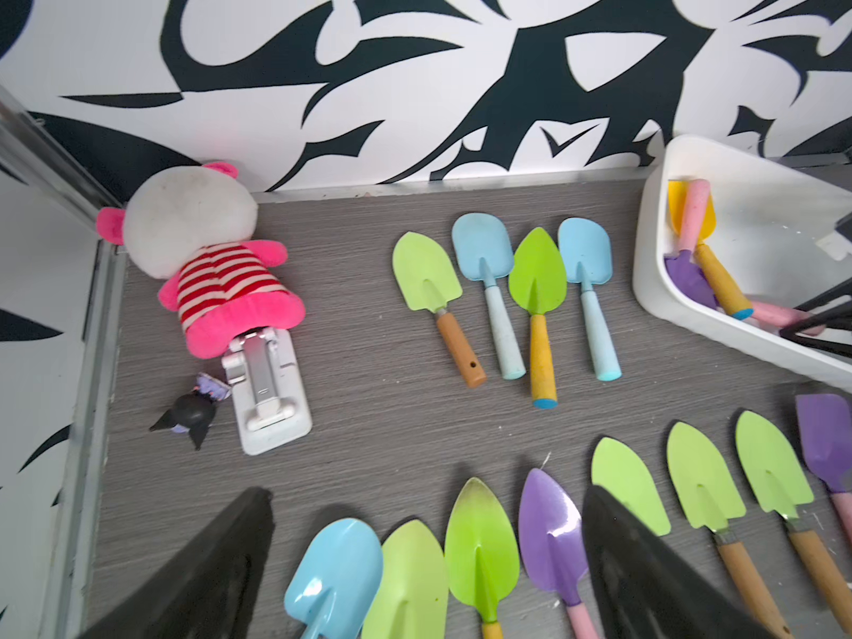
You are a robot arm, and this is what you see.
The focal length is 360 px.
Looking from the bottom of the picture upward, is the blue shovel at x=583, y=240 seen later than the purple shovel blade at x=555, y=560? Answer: yes
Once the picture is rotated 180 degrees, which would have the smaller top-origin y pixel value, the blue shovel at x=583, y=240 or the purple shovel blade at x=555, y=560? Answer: the purple shovel blade
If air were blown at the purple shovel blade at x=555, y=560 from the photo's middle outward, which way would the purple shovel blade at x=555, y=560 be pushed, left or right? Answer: right
